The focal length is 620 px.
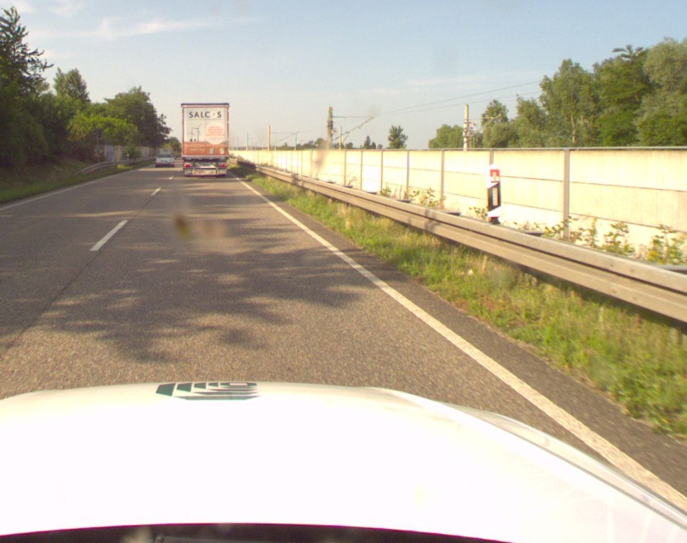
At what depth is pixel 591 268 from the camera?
5.63 metres

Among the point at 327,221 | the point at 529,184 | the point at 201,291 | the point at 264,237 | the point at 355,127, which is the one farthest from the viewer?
the point at 355,127

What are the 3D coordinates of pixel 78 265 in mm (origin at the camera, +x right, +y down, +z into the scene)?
(-3498, -5, 7690)

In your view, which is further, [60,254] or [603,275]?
[60,254]

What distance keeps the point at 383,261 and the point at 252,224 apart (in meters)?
4.63

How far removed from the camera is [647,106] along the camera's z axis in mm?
64035

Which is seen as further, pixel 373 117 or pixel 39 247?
pixel 373 117

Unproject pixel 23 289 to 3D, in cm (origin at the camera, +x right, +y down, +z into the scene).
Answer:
(-355, 27, 639)

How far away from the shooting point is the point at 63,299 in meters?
5.98

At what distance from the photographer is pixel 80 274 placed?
7.29 m

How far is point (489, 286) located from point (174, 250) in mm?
4601

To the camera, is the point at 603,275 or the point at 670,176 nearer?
the point at 603,275

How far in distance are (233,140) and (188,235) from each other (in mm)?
21473

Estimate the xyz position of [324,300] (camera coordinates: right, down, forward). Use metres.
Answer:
(-0.26, 0.28, 6.52)

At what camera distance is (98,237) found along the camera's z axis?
34.1 feet

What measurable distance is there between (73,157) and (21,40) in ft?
49.3

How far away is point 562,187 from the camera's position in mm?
22414

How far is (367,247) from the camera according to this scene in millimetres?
9752

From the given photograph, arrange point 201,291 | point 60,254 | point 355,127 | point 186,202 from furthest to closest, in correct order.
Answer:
point 355,127
point 186,202
point 60,254
point 201,291

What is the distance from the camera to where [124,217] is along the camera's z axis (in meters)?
13.6

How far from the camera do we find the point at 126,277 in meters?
7.26

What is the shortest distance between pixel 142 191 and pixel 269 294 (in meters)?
17.0

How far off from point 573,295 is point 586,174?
1553 cm
